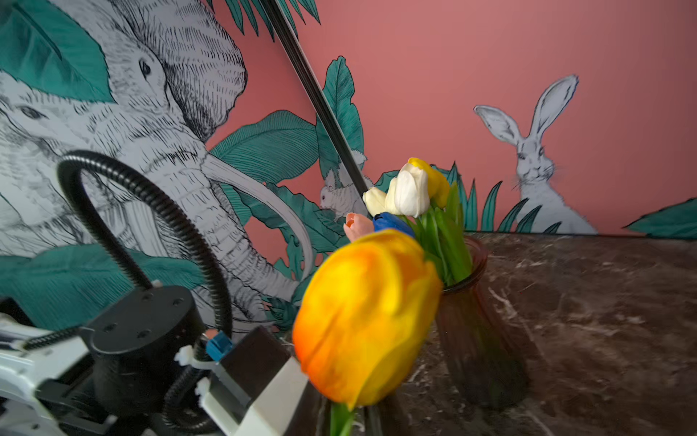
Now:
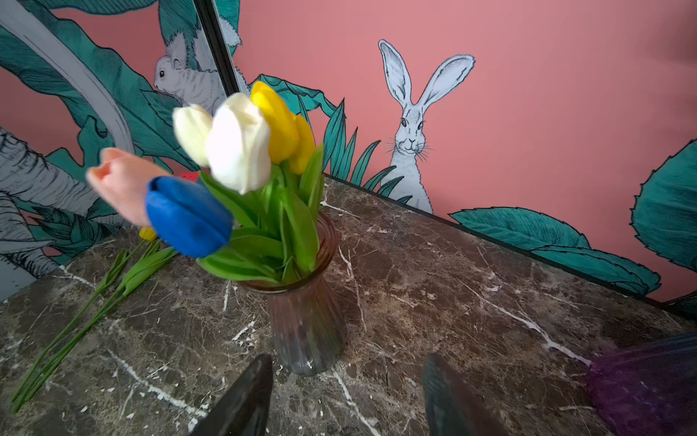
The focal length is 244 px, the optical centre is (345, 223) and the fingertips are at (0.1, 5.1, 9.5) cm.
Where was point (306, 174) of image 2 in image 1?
[448, 206]
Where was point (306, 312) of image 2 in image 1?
[473, 333]
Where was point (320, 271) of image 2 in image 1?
[475, 276]
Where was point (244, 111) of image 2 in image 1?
[410, 170]
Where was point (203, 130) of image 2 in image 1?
[380, 199]
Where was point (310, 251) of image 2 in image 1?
[464, 260]
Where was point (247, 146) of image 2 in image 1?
[417, 185]
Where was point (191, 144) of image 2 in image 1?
[374, 208]
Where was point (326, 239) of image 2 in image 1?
[476, 254]
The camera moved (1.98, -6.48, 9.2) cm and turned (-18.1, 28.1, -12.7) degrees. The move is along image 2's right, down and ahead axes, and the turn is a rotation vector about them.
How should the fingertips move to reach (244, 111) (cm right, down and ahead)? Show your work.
Same point in image 1: (410, 170)
Lens distortion: small
Without the rotation = (410, 170) rotated by (18.1, -28.1, 12.7) degrees = (309, 86)
Parallax in x = 309 - 244 = 65 px
Pixels from centre = 309 - 345 = -36 px
Depth = (focal length * move right - pixels from centre * move ahead) / parallax = (244 * 1.98 - (-36) * 9.2) / 65 = (483.12 - (-331.2)) / 65 = 814.32 / 65 = 12.5 cm
Right of the camera ~ -5.2 cm
Down from the camera ~ -5.4 cm
From the fingertips = (right, down, depth) - fingertips = (-5.2, -5.4, 12.5) - (0.1, 5.1, 9.5) = (-5.3, -10.5, 3.0) cm
If I closed now, would that point be between the fingertips? no
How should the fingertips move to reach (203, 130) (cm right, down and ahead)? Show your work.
Same point in image 1: (380, 199)
Lens distortion: small
Without the rotation = (380, 199) rotated by (18.1, -28.1, 12.7) degrees = (269, 107)
Parallax in x = 269 - 203 = 66 px
Pixels from centre = 269 - 345 = -76 px
Depth = (focal length * move right - pixels from centre * move ahead) / parallax = (244 * 1.98 - (-76) * 9.2) / 66 = (483.12 - (-699.2)) / 66 = 1182.32 / 66 = 17.9 cm
Right of the camera ~ -10.4 cm
Down from the camera ~ -6.4 cm
From the fingertips = (right, down, depth) - fingertips = (-10.4, -6.4, 17.9) - (0.1, 5.1, 9.5) = (-10.5, -11.5, 8.4) cm
If I closed now, would that point be between the fingertips? no
